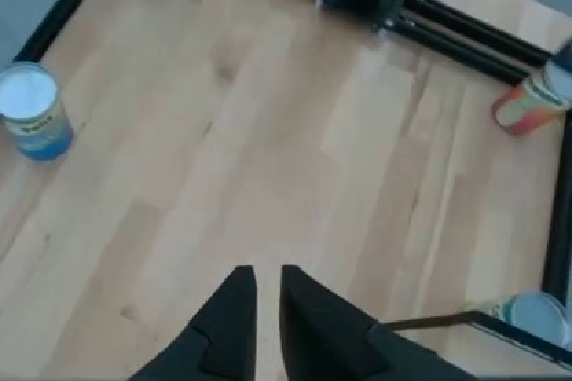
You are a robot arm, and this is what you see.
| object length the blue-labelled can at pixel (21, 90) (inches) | 4.3 |
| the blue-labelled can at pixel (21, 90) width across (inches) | 2.3 |
